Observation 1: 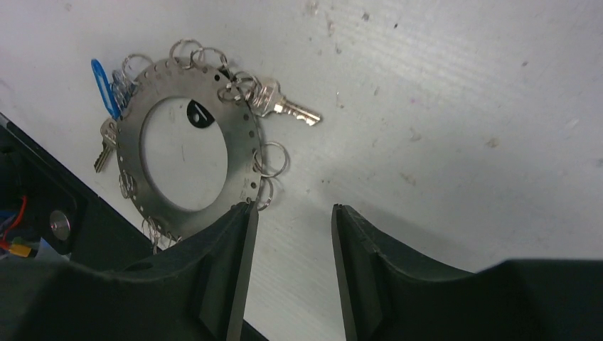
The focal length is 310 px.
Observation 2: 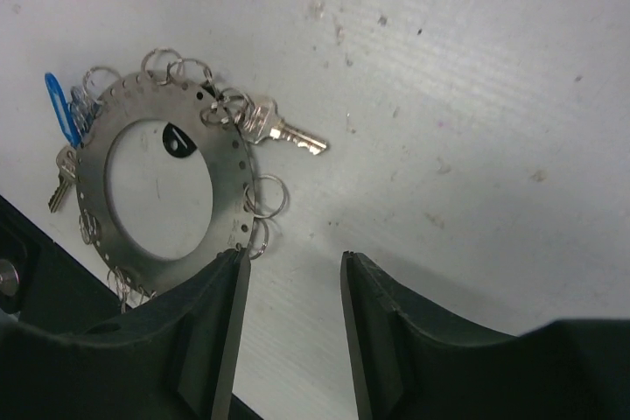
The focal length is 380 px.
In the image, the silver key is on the left.
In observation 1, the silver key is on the left.
